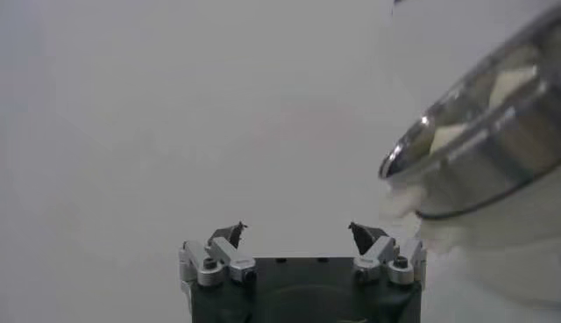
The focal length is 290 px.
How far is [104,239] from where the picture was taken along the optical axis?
2.009 feet

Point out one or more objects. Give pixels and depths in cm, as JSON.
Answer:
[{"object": "steamer", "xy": [491, 166], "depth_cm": 24.4}]

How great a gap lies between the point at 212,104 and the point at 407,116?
0.47 meters

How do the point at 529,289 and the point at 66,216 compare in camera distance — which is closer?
the point at 529,289

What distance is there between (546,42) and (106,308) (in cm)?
85.3

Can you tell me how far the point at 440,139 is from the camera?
438 mm

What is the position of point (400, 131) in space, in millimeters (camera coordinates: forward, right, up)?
(691, 284, 76)

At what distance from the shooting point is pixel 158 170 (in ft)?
2.10

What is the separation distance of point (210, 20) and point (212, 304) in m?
0.72

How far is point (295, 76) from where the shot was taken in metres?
0.69

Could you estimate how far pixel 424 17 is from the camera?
2.425 ft

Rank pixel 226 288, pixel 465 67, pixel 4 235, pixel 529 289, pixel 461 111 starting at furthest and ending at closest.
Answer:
pixel 465 67 > pixel 4 235 > pixel 461 111 > pixel 529 289 > pixel 226 288

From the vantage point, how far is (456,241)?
313 millimetres

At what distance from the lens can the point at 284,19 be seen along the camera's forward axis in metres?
0.71

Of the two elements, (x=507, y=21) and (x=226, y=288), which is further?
(x=507, y=21)

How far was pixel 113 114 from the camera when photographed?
0.65 metres

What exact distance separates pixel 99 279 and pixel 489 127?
71.9cm

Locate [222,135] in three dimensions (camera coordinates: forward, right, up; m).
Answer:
(0.660, -0.137, 0.062)
